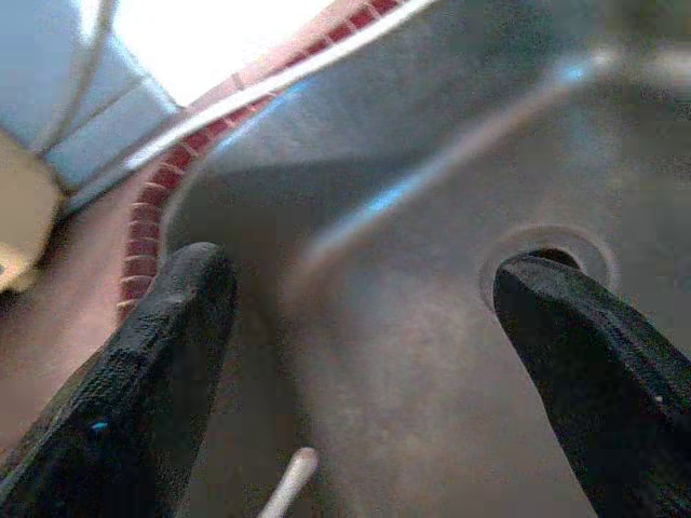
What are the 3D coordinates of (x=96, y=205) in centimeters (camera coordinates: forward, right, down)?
(32.5, -19.0, -4.3)

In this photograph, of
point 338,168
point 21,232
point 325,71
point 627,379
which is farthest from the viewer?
point 338,168

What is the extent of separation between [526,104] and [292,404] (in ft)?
0.970

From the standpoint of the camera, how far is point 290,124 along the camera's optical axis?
0.317 m

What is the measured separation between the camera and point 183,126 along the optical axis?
31.9 centimetres

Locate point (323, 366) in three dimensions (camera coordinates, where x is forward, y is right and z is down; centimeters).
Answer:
(31.7, -1.9, 7.6)

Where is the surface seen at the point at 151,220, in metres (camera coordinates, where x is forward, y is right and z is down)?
(0.280, -0.128, -0.027)

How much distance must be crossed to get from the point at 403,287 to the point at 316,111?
146 millimetres

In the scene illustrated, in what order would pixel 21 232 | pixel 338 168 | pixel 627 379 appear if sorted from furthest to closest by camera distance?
pixel 338 168 > pixel 21 232 > pixel 627 379

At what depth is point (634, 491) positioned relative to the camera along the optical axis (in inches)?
2.47

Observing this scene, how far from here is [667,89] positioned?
31.3cm

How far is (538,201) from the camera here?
1.055 feet

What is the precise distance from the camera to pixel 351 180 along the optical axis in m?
0.357

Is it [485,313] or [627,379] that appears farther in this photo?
[485,313]

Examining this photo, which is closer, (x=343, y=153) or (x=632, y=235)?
(x=632, y=235)

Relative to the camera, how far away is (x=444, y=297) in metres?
0.314

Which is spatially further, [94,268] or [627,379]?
[94,268]

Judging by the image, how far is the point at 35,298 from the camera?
0.278m

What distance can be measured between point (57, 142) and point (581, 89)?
1.401ft

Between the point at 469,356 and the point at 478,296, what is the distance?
0.044 metres

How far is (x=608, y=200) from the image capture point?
0.976 ft

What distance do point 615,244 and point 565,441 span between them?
0.803 feet

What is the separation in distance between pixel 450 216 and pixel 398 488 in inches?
7.89
